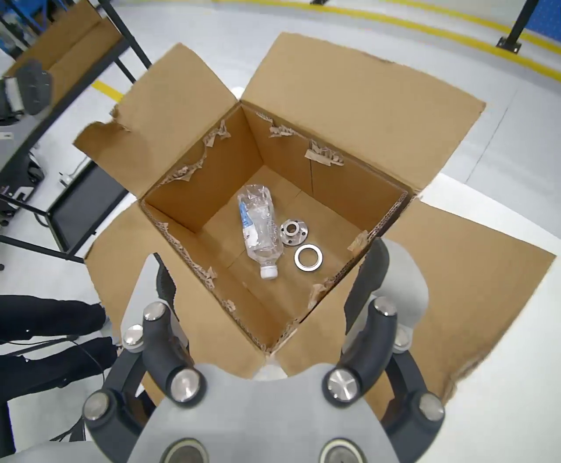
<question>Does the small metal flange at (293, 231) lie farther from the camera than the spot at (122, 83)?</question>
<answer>nope</answer>
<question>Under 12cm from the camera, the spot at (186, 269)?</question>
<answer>nope</answer>
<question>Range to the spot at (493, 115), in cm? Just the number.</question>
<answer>103.9</answer>
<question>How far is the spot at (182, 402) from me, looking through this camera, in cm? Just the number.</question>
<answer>5.3</answer>
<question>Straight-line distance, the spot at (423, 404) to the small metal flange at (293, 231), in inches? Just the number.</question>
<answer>13.9</answer>
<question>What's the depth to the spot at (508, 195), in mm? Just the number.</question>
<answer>895</answer>
